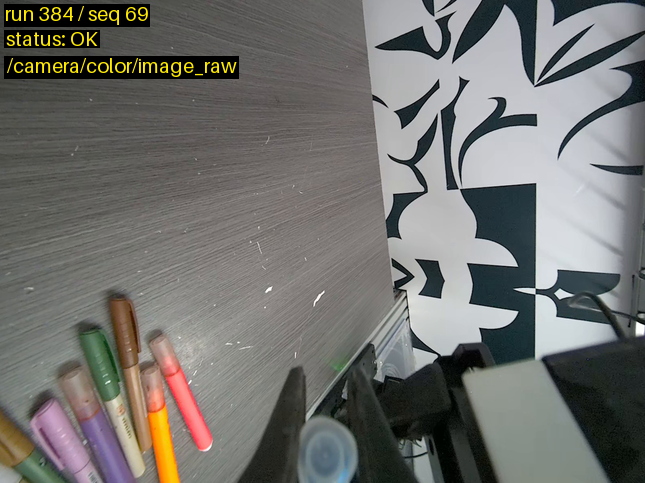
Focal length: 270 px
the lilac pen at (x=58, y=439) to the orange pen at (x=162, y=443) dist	3.3 inches
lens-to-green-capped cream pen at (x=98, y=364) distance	8.7 inches
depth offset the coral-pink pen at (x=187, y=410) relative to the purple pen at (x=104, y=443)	2.1 inches
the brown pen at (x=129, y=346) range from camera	9.3 inches
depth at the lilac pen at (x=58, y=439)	8.1 inches
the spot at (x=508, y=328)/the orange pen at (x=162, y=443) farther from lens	the spot at (x=508, y=328)
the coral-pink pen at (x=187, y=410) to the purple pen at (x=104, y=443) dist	2.7 inches
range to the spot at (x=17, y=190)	7.4 inches
